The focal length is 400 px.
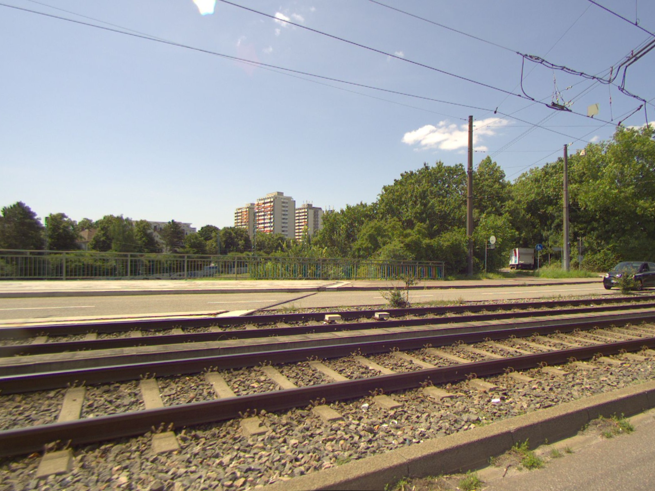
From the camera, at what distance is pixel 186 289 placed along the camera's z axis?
14.9 meters

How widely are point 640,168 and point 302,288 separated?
5139cm

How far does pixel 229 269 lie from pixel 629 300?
16567 mm

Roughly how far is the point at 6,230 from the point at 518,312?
9480 centimetres

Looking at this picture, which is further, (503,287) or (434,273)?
(434,273)

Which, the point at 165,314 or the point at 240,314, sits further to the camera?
the point at 240,314

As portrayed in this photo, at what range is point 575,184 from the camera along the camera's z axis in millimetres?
54618

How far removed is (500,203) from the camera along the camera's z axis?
41.5 metres

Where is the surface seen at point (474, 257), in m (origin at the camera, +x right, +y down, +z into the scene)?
(11.32, 0.86, 30.52)

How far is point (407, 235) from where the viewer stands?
1078 inches

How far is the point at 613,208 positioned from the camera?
51.2 meters

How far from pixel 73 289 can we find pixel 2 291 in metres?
1.81

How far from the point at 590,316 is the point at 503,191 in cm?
3580

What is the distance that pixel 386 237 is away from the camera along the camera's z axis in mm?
27113

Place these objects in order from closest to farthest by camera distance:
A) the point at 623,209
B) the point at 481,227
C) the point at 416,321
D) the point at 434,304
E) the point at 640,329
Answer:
the point at 416,321
the point at 640,329
the point at 434,304
the point at 481,227
the point at 623,209

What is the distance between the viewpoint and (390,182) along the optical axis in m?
39.0

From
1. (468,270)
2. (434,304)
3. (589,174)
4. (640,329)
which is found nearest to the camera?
(640,329)

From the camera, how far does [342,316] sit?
877 centimetres

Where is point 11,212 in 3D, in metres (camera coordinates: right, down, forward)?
(-59.19, -6.02, 77.97)

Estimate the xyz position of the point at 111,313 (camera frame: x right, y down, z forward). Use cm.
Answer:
(-407, 124, 778)

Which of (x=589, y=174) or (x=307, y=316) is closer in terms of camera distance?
(x=307, y=316)

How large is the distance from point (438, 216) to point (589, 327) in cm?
3037

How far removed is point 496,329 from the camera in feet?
23.5
